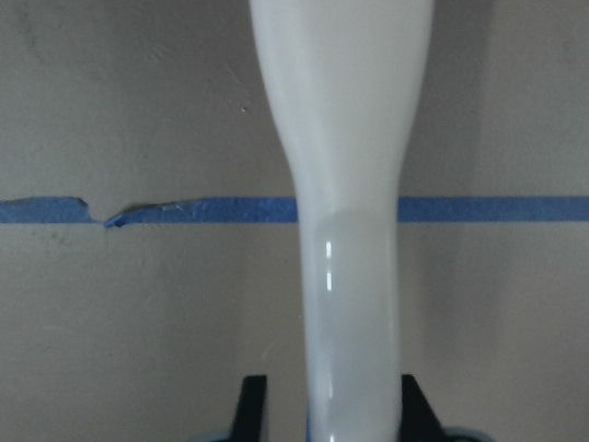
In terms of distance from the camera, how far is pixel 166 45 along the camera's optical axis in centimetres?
15.2

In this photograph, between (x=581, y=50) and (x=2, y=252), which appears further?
(x=2, y=252)

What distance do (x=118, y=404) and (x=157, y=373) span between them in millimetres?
24

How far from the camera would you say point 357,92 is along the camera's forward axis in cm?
11.4

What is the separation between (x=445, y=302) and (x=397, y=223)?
0.041m

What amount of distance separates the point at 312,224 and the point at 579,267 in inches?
4.98

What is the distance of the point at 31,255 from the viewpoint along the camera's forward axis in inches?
7.11

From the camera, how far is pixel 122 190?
17.1 centimetres

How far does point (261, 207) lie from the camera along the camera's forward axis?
0.176 m

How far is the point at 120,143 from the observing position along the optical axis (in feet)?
0.540

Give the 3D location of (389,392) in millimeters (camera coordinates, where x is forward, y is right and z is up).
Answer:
(127, 24, -43)

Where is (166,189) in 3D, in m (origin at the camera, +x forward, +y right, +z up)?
(0.172, -0.043, 0.011)

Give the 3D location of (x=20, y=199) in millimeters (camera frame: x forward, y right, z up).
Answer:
(171, -93, 7)

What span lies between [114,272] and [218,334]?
4.6 centimetres

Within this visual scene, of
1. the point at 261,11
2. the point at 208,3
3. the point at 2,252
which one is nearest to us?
the point at 261,11

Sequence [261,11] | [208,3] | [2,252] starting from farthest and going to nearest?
[2,252] → [208,3] → [261,11]

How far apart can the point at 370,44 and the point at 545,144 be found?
91 mm

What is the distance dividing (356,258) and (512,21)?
0.301 feet

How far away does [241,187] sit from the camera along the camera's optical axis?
0.173 m

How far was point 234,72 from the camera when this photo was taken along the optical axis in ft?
0.513

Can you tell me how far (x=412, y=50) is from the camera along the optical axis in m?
0.116

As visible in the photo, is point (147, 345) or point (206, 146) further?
point (147, 345)

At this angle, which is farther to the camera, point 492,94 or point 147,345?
point 147,345
